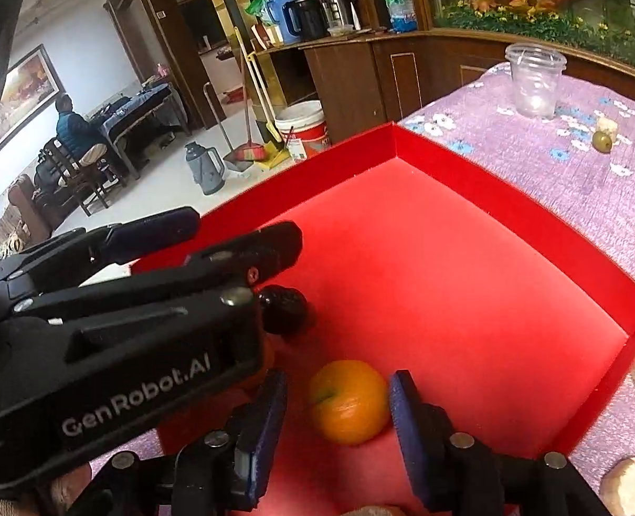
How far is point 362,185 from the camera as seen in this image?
24.9 cm

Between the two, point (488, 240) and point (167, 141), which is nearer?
point (488, 240)

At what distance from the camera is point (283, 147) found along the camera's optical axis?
2034 mm

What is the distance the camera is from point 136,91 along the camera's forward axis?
3.545m

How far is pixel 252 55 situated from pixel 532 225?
2006mm

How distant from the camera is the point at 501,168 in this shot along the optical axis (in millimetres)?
244

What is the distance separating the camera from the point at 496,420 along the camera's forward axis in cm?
11.5

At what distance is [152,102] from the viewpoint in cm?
288.5

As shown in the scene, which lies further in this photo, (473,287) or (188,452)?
(473,287)

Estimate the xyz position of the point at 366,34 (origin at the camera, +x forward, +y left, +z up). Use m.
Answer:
(1.173, -0.195, 1.001)

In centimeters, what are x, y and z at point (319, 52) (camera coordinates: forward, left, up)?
(132.4, 0.6, 99.5)

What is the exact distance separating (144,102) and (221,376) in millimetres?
3735

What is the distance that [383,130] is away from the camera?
246 millimetres

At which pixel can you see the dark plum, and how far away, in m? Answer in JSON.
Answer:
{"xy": [283, 308], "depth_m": 0.167}

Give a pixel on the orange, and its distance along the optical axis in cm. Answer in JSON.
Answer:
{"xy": [350, 400], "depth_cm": 11.6}

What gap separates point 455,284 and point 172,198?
2.486 m

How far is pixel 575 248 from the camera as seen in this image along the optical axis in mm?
138

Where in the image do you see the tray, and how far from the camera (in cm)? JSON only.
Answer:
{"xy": [525, 226], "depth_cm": 17.0}

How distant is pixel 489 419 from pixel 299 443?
9.0 cm

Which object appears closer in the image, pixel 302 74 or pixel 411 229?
pixel 411 229
